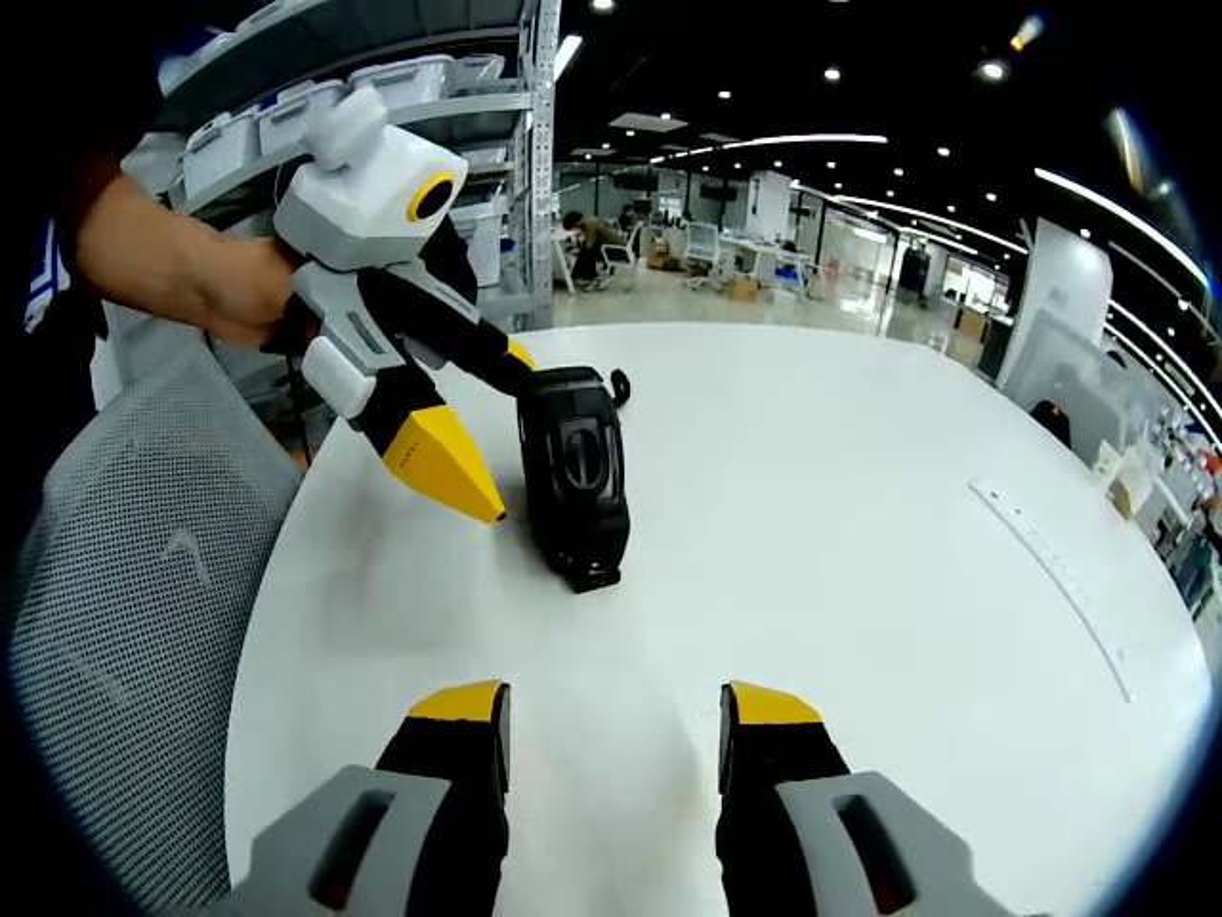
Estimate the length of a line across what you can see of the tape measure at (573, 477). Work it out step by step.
True span ≈ 11.0 cm
Edge pixels: (572, 367), (575, 591)
Span in pixels = √((575 - 572)² + (591 - 367)²) = 224 px
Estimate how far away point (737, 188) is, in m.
4.508
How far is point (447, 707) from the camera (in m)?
0.084
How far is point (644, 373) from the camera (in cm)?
40.3
